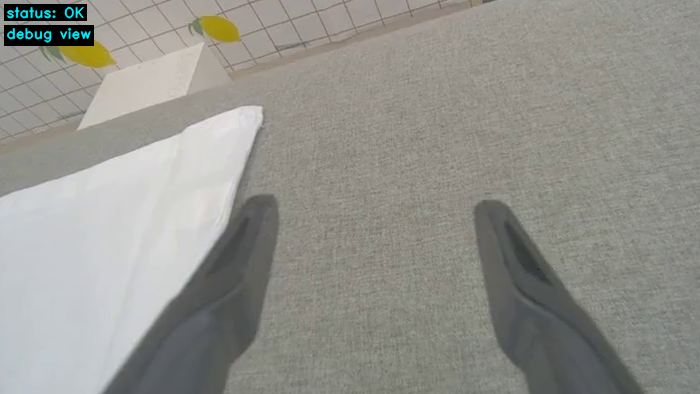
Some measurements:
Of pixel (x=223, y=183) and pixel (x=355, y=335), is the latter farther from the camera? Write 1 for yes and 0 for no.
0

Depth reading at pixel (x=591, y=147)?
Estimated at 19.5cm.

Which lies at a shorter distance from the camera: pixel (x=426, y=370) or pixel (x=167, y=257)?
Pixel (x=426, y=370) is nearer the lens.

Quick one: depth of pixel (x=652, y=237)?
Close to 16.5cm.

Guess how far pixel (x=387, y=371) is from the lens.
Somewhere near 17.0cm.

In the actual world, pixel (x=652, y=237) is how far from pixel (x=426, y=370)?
About 8.7cm.

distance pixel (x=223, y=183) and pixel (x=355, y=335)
approx 11.5cm

